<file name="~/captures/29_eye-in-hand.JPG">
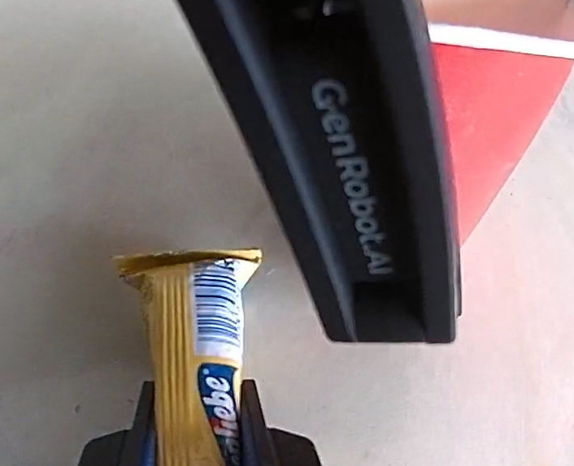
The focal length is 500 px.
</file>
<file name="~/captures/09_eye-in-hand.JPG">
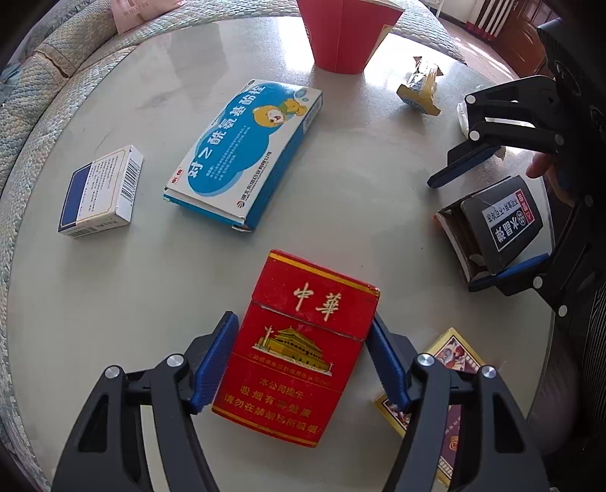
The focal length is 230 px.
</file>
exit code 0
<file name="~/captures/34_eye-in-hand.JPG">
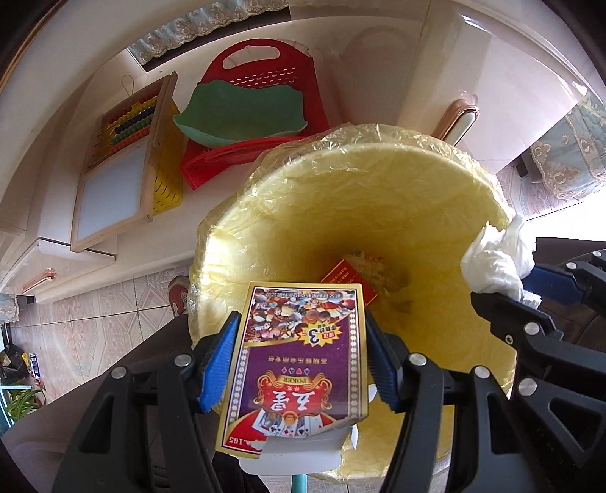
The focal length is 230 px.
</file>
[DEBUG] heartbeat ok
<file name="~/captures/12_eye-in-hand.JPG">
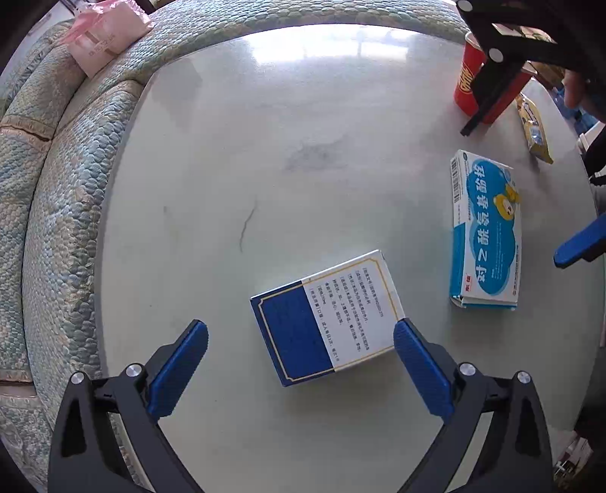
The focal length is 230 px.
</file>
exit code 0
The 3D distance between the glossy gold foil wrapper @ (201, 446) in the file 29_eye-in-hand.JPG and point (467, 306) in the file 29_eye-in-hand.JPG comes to 9.8cm.
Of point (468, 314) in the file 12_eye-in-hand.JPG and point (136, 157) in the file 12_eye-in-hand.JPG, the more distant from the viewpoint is point (136, 157) in the file 12_eye-in-hand.JPG.
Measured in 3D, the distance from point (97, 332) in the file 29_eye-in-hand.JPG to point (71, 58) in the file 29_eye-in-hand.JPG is 13.8cm.
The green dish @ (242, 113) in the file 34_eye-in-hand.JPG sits 32.9cm from the camera.
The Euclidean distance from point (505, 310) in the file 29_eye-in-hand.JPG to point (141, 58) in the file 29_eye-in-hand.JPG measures 17.7cm.
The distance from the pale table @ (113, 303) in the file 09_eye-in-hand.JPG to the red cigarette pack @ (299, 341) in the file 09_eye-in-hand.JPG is 13.5cm.
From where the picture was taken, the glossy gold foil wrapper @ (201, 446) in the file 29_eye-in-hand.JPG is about 9.1cm away.
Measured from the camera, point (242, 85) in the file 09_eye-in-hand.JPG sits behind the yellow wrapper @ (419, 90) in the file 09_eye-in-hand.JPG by 2.7cm.
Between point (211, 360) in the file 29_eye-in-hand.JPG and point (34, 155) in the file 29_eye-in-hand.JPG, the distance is 11.8cm.
